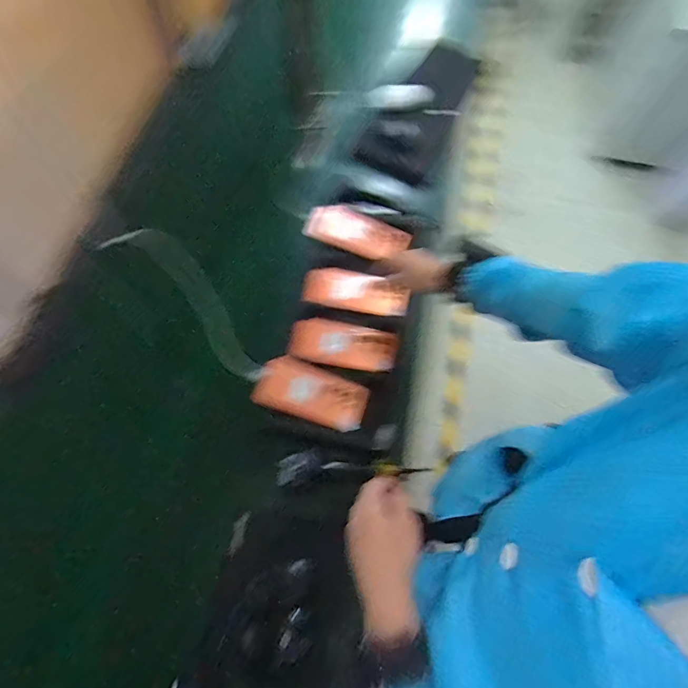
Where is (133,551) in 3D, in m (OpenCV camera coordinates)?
(-0.310, 0.306, 0.587)

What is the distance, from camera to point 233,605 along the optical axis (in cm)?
60.6

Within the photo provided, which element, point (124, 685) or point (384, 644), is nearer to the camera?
point (384, 644)

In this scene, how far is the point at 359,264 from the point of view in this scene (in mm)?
819

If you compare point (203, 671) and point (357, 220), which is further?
point (357, 220)

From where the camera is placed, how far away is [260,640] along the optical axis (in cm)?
59.5

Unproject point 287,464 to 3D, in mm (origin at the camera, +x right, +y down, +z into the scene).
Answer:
(-94, 203, 670)

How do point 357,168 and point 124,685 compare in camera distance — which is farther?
point 357,168

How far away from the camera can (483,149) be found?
179.7 centimetres

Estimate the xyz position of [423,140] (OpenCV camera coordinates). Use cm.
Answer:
(20.3, -51.6, 101.3)

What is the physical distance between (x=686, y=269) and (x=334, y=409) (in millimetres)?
493

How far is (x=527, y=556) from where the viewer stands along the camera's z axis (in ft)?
1.103

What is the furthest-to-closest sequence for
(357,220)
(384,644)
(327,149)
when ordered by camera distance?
(327,149) > (357,220) > (384,644)

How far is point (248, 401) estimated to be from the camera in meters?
0.671

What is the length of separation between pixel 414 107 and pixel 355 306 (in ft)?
1.905

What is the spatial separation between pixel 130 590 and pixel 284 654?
24.3 centimetres

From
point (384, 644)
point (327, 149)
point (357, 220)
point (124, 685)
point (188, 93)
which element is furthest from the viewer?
point (327, 149)

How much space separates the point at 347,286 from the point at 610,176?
1.708 meters

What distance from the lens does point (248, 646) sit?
589 mm

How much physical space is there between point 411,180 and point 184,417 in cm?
82.6

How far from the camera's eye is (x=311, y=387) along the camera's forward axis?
69.2 centimetres

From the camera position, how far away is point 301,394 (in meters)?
0.684

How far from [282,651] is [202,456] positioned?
0.313 metres
